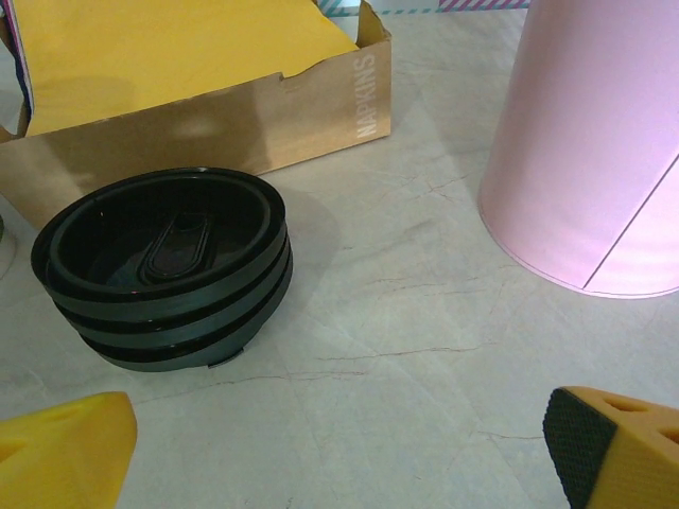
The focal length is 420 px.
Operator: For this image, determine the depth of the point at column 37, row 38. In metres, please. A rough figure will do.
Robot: about 0.27 m
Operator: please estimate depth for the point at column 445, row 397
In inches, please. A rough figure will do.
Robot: about 6 in
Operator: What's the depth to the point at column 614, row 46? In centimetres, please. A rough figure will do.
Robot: about 11 cm
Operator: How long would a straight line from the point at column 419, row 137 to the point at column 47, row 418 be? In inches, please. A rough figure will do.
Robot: about 9 in
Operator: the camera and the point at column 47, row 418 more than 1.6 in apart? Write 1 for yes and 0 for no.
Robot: 1
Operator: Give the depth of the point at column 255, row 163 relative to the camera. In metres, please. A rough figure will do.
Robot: about 0.23 m
